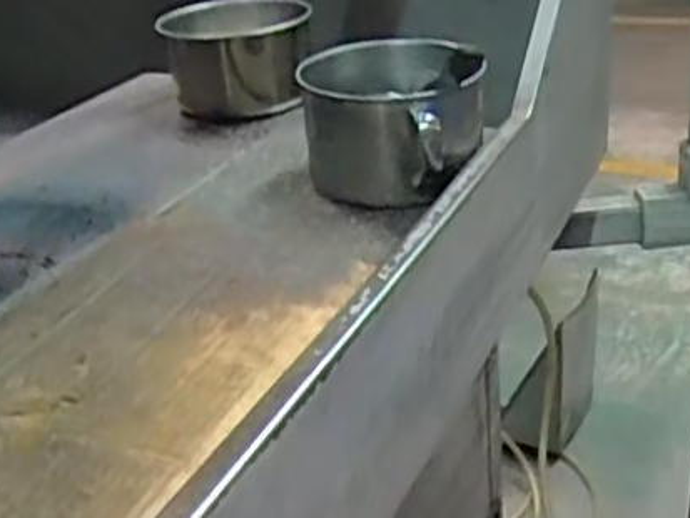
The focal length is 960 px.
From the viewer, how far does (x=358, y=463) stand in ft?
1.709

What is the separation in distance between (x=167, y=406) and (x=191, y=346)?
0.151 ft

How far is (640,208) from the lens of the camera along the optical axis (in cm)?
113.9

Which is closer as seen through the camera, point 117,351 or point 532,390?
point 117,351

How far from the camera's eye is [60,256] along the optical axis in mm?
668

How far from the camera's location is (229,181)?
754 mm

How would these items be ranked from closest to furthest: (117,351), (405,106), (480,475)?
(117,351)
(405,106)
(480,475)

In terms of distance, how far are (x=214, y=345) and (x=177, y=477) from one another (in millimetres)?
100

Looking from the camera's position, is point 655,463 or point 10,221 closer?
point 10,221

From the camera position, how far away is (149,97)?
0.966 m

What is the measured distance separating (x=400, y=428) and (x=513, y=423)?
1226 millimetres

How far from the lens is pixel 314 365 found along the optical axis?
0.459 m

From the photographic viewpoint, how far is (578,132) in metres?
0.962

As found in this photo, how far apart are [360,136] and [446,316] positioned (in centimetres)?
13.8

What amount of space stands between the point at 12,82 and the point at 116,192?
2.390 ft

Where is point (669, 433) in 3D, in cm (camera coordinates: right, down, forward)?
(60.4, 32.6, 178.1)

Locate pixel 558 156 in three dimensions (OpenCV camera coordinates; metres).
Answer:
(0.218, -0.105, 0.975)

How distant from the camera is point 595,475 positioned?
5.333ft

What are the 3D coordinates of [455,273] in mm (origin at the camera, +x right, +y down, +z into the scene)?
(72, 9, 631)

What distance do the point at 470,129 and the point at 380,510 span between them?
0.927ft

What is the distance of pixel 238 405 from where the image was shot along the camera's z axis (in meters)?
0.460

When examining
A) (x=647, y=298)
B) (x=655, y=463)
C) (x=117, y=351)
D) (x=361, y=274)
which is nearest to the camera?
(x=117, y=351)

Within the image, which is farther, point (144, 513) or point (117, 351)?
point (117, 351)
